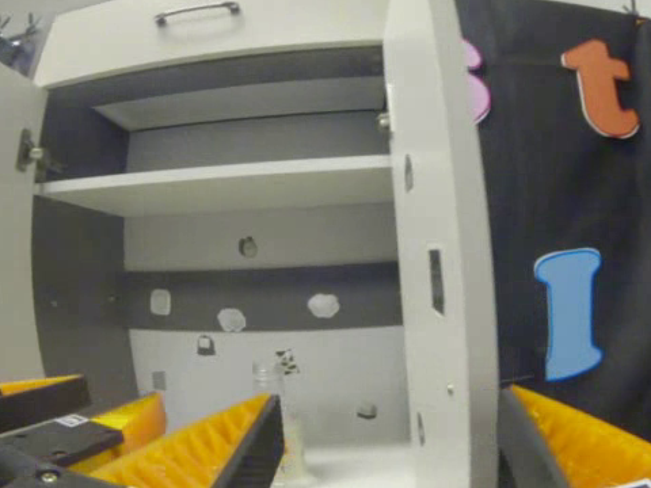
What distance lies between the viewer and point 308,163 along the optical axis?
1.497 ft

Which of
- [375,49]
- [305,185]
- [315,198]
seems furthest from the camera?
[315,198]

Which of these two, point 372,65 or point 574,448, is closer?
point 574,448

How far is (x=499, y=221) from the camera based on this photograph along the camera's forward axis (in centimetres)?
74.4

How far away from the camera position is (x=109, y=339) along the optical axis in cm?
66.2

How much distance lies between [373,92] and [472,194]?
0.49 meters

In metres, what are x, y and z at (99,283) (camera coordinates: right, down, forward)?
(-0.380, 0.080, 0.655)

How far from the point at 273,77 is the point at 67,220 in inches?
15.05

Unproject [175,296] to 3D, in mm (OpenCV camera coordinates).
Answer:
(-275, 110, 756)

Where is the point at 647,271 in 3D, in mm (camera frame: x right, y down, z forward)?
(646, 77, 700)

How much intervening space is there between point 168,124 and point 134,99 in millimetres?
140

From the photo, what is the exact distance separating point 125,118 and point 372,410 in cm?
71.9

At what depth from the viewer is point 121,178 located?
0.49m

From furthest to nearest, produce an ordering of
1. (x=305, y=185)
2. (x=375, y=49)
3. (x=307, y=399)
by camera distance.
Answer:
(x=307, y=399) > (x=305, y=185) > (x=375, y=49)

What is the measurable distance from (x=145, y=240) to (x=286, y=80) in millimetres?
429

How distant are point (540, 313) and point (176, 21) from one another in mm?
815

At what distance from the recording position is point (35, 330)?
1.460 feet

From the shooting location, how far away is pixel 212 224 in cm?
75.7

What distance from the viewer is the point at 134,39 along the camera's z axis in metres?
0.47

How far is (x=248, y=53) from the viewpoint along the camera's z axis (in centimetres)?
45.8

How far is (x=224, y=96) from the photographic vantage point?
60.3 centimetres

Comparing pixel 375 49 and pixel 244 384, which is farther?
pixel 244 384

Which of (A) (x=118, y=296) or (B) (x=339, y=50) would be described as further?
(A) (x=118, y=296)
